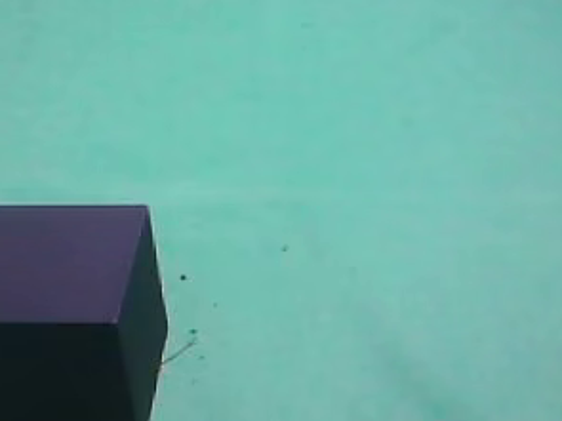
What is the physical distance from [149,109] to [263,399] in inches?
7.94

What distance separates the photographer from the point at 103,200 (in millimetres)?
398

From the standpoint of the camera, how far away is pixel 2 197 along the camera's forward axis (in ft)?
1.328

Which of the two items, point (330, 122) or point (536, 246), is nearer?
point (536, 246)

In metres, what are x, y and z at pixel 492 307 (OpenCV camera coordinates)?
(0.074, 0.034, 0.332)

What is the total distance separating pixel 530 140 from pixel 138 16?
0.813 feet

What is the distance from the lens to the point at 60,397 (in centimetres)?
27.3

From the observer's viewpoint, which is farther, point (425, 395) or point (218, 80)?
point (218, 80)

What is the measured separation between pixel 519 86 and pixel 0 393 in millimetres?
291

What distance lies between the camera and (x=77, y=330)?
25.6 centimetres

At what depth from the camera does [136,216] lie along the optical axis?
0.295 m

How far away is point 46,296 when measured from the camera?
264 mm

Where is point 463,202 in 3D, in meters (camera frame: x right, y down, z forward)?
(0.074, -0.003, 0.383)

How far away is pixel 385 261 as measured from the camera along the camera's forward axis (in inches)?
13.98

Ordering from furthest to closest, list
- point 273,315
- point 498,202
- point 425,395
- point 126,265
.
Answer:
point 498,202 > point 273,315 > point 425,395 > point 126,265

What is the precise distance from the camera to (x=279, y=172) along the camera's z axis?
40.8 centimetres

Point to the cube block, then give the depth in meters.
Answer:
(48, 322), 0.255 meters

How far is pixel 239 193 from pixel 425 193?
78 mm
